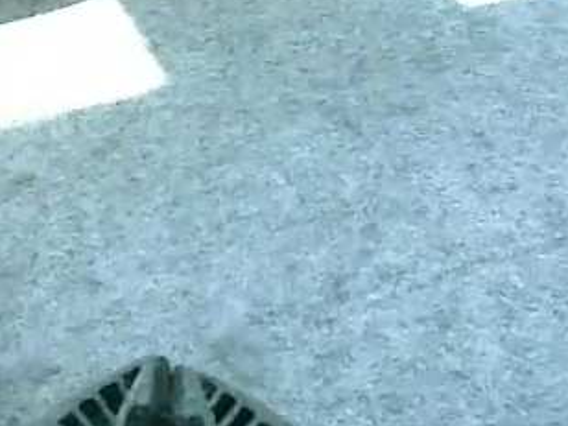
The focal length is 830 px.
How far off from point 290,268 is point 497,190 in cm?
8.0

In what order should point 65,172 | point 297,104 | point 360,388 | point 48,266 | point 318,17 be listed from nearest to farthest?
point 360,388 < point 48,266 < point 65,172 < point 297,104 < point 318,17

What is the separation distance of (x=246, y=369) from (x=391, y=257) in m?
0.064

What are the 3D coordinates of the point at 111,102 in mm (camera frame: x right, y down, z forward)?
(-68, -44, 324)

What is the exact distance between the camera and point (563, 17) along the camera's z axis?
14.34 inches

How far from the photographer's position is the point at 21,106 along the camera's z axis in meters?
0.323

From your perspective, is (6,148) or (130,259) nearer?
(130,259)

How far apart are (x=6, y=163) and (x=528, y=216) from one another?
7.30 inches

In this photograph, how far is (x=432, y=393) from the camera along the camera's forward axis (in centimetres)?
24.0

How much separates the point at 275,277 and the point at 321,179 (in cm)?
4.7

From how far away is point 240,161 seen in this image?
303mm

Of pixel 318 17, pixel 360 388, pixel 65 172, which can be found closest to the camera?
pixel 360 388

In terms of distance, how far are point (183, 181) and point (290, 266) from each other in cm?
5.4

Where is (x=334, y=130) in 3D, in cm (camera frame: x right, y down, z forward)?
(1.9, -3.1, 31.5)

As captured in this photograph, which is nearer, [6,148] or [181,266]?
[181,266]

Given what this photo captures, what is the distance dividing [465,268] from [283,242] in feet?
0.194

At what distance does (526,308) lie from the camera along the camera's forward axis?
26.0 centimetres

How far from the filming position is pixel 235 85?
332mm

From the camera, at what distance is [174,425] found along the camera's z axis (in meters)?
0.118

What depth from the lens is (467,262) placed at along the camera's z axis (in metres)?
0.273

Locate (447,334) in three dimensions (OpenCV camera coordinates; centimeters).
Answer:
(4.9, 3.7, 25.3)

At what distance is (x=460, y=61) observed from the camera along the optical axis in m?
0.344

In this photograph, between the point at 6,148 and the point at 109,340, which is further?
the point at 6,148
